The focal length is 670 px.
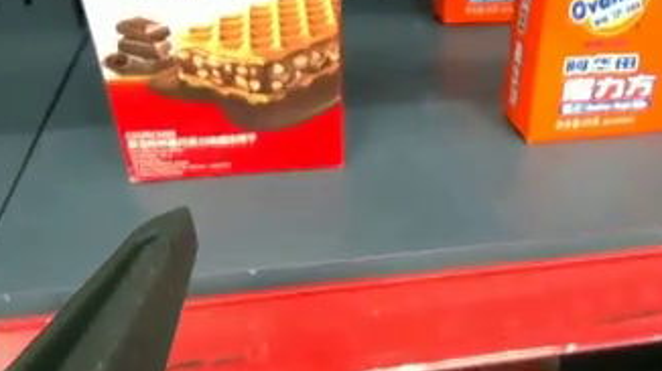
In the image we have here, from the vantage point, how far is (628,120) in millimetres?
321

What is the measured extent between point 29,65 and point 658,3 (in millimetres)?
373

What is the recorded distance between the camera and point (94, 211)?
0.294 m

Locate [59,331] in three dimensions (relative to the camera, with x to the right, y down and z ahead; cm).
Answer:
(-3.6, 2.0, 9.1)

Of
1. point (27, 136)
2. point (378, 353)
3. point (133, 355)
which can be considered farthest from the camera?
point (27, 136)

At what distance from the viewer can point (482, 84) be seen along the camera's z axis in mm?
388

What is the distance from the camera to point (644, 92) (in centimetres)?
31.4

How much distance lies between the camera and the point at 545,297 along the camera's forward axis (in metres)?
0.253

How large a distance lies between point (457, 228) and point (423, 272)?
26mm

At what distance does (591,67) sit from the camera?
1.002 ft

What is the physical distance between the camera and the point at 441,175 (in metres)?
0.302

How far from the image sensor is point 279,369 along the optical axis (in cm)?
25.2

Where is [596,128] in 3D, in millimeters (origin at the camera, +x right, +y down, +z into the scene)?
(133, -29, 322)

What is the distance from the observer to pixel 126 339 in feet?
0.308

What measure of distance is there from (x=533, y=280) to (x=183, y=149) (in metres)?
0.160

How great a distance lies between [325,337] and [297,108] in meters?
0.103

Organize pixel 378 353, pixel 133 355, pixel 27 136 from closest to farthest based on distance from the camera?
pixel 133 355
pixel 378 353
pixel 27 136

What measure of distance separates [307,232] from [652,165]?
0.165 meters

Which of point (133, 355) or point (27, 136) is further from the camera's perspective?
point (27, 136)

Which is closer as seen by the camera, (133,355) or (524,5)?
(133,355)

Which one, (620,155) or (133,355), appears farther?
(620,155)

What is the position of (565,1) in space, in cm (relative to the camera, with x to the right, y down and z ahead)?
(10.3, -8.1, 28.8)

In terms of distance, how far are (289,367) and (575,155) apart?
0.555ft
